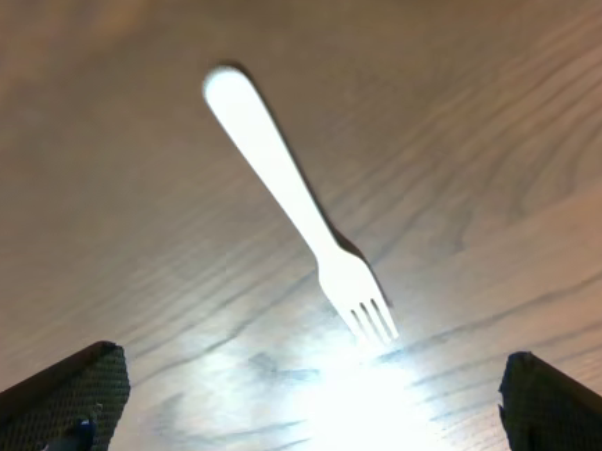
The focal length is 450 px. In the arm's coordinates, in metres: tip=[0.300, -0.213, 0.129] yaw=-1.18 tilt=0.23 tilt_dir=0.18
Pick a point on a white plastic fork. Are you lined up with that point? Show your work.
White plastic fork: pixel (350, 286)
Where the gripper would land: (299, 231)
Gap right in the image ≈ 0.026 m
Gap up in the image ≈ -0.029 m
Image right, in the arm's axes = (cos(yaw), sin(yaw)) = (cos(-1.18), sin(-1.18)) = (0.381, -0.925)
Image up, in the arm's axes = (-sin(yaw), cos(yaw)) = (0.925, 0.381)
Move = gap right * image right + gap up * image up = 0.026 * (0.381, -0.925) + (-0.029) * (0.925, 0.381) = (-0.017, -0.035) m
New position = tip + move = (0.300, -0.213) + (-0.017, -0.035) = (0.283, -0.248) m
Length of the move = sqrt((-0.017)^2 + (-0.035)^2) = 0.039 m
Lined up (within 0.02 m)? 0.039 >= 0.02, so no
